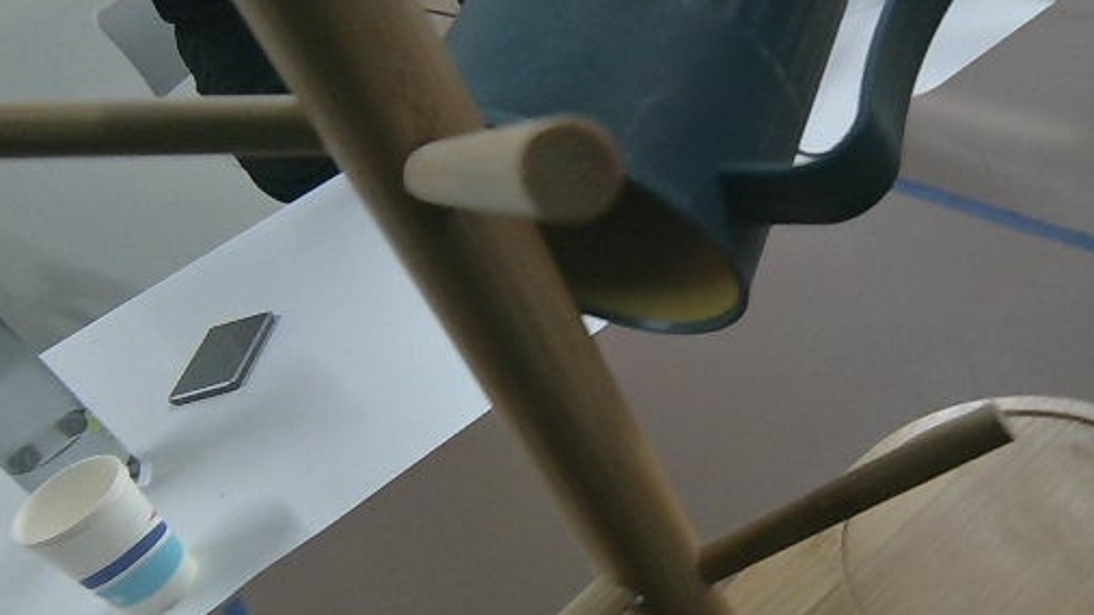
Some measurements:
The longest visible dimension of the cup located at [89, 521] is 0.106 m.
